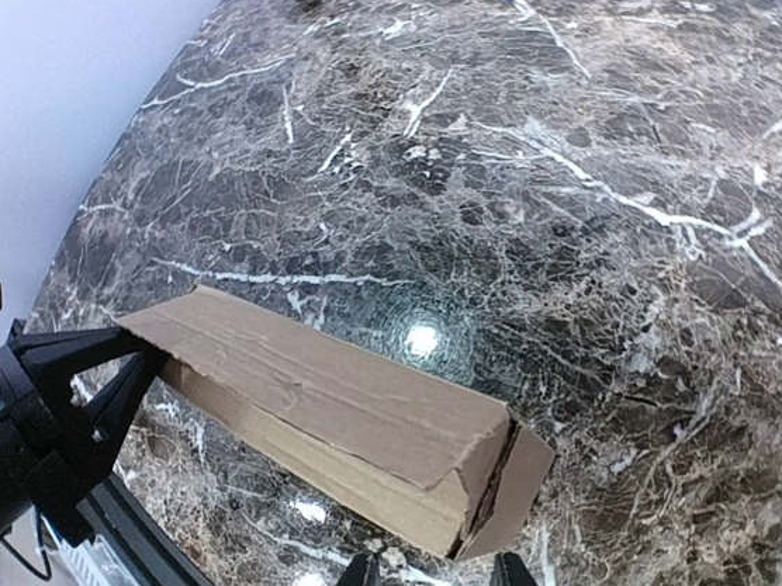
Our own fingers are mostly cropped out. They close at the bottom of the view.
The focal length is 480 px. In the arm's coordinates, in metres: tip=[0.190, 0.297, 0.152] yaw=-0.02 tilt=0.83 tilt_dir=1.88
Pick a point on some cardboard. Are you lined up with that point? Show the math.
Cardboard: at (431, 458)
Spot straight below the gripper: (534, 525)
Gap right in the image ~ -0.009 m
Gap up in the image ~ 0.027 m
Image right, in the arm's axes = (cos(yaw), sin(yaw)) = (cos(-0.02), sin(-0.02)) = (1.000, -0.020)
Image up, in the arm's axes = (-sin(yaw), cos(yaw)) = (0.020, 1.000)
Move = gap right * image right + gap up * image up = -0.009 * (1.000, -0.020) + 0.027 * (0.020, 1.000) = (-0.008, 0.027) m
Goal = tip + move = (0.190, 0.297) + (-0.008, 0.027) = (0.182, 0.324) m
Distance to move = sqrt((-0.008)**2 + 0.027**2) = 0.028 m
Lined up (within 0.02 m)? 0.028 >= 0.02, so no
